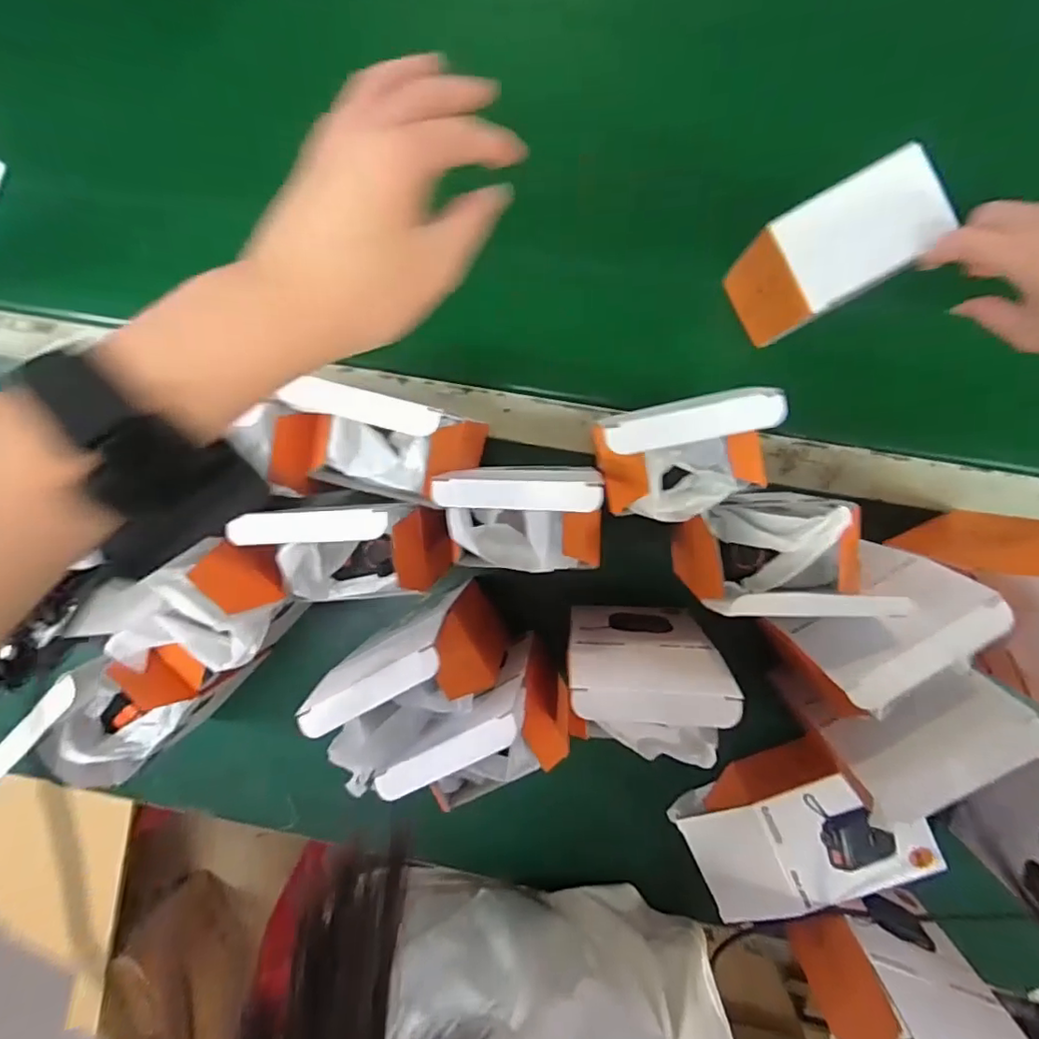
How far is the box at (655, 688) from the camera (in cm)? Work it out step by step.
Opposite edges: (568, 689), (741, 690)
Actual span: about 12.2 cm
Span in the image = sqrt((741 - 568)^2 + (690 - 689)^2) = 173 px
Focal length: about 580 px
Depth = focal length * actual span / span in the image = 580 * 12.2 / 173 = 40.9 cm
